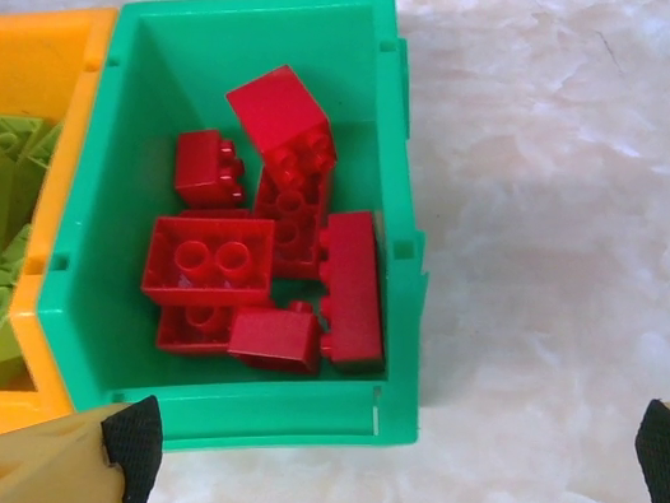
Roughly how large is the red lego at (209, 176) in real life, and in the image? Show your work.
Actual span ~ 3.7 cm
Edges: (209, 130), (209, 208)
Span in pixels = 208 - 130 = 78 px
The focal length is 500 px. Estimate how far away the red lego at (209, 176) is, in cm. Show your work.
Distance from the camera = focal length * actual span / span in pixels = 500 * 3.7 / 78 = 23.7 cm
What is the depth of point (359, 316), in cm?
19.8
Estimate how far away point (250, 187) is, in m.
0.252
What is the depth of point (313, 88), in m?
0.247
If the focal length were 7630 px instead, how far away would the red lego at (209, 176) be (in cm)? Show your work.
Distance from the camera = focal length * actual span / span in pixels = 7630 * 3.7 / 78 = 361.9 cm
